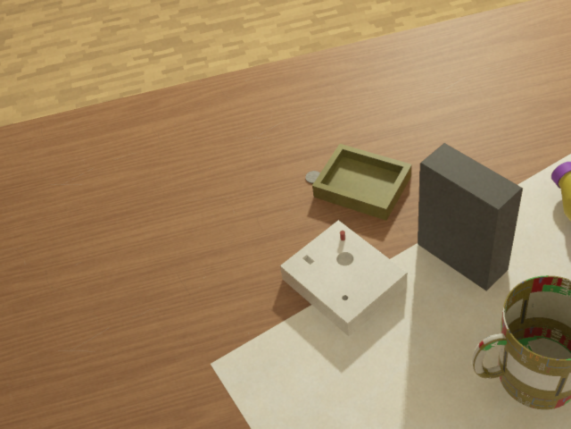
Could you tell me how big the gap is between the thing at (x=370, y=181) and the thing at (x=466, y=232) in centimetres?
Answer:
About 4.9 centimetres
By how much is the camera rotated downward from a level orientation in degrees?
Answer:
About 49 deg
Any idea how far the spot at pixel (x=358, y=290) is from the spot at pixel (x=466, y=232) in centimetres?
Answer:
About 12.5 centimetres
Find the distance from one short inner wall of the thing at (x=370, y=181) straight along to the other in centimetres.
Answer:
About 8.1 centimetres
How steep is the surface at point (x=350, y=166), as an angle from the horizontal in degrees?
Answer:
About 0 deg
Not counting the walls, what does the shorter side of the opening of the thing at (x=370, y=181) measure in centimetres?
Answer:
About 6.1 centimetres
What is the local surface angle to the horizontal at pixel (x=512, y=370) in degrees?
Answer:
About 87 deg
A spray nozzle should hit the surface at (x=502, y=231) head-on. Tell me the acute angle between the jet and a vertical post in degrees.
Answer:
About 90 deg
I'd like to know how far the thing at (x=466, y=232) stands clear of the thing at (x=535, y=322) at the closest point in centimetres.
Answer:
About 6.1 centimetres
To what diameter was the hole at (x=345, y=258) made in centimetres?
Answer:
About 1.9 centimetres
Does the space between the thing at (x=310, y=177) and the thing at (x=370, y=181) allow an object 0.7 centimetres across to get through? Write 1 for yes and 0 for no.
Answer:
0
